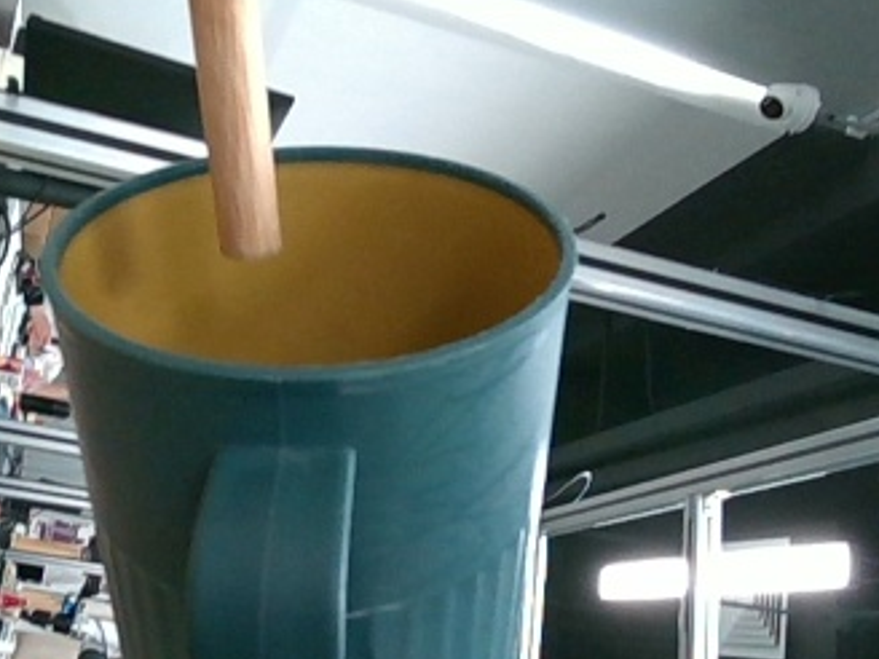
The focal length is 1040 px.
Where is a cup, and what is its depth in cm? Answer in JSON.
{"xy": [317, 421], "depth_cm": 12.1}
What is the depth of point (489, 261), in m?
0.18
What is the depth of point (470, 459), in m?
0.13
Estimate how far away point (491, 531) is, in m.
0.14
